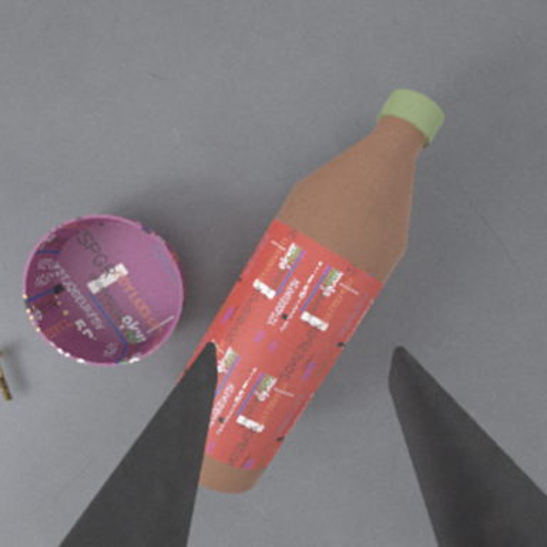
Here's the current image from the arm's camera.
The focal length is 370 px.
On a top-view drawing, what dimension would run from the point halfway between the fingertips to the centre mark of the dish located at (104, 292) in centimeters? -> 9.3 centimeters
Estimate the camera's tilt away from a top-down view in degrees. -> 11 degrees
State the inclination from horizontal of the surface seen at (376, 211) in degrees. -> 25 degrees
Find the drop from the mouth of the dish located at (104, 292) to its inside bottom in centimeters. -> 2.4 centimeters
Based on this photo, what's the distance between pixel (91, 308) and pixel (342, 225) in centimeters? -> 15.6 centimeters
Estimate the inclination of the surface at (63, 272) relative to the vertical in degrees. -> 90 degrees
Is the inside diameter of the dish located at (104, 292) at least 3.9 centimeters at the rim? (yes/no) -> Yes
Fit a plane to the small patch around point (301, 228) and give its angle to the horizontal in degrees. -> 44 degrees
